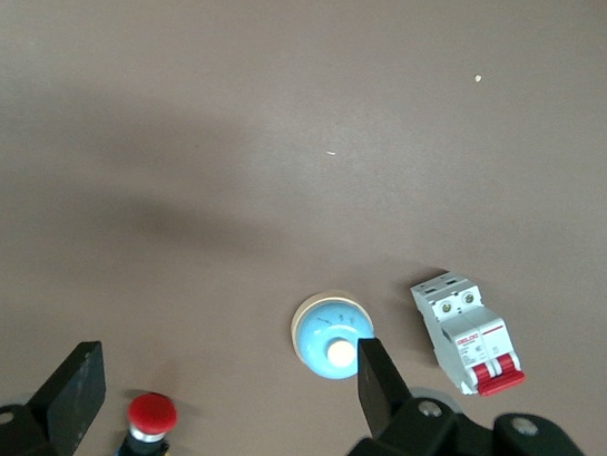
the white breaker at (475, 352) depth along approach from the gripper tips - 11.5 centimeters
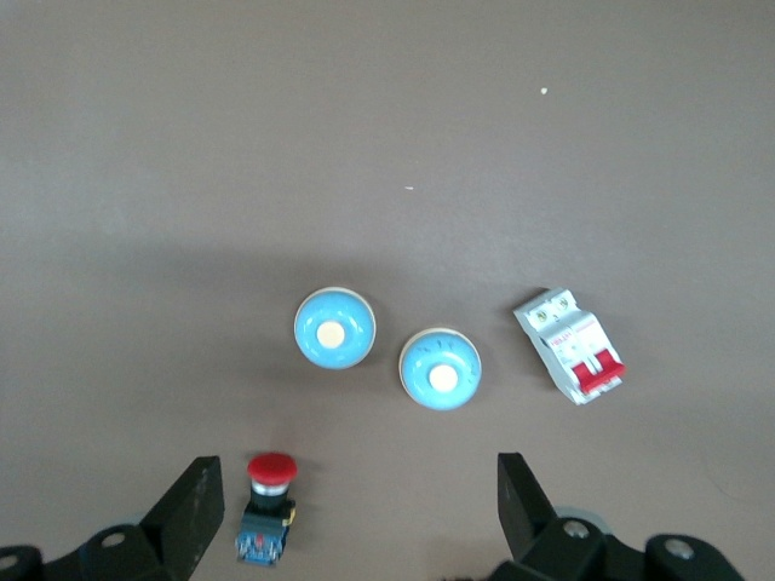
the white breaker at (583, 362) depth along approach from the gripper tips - 14.4 centimeters
